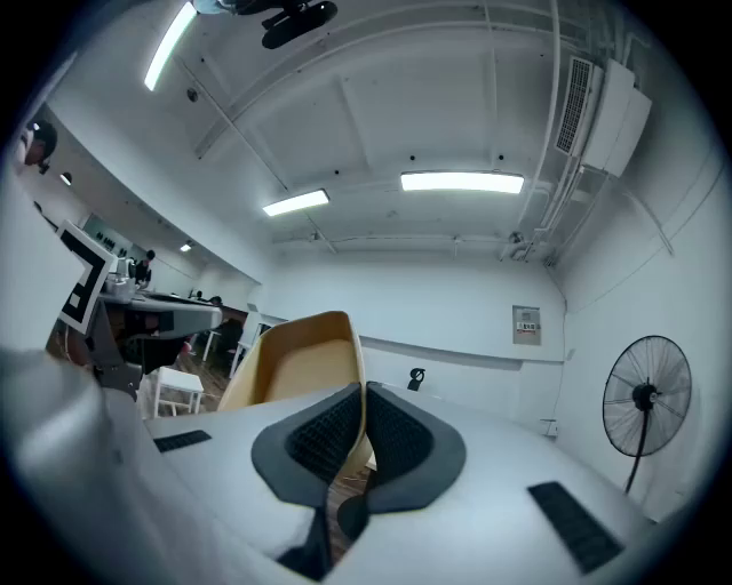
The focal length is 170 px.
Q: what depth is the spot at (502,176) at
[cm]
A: 114.0 cm
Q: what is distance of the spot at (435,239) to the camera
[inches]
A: 101.0 in
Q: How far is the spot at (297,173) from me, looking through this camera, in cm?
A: 222.7 cm
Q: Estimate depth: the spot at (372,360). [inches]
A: 98.9 in
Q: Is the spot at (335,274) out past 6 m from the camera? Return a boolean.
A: false
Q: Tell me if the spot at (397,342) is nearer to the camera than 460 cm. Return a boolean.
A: true
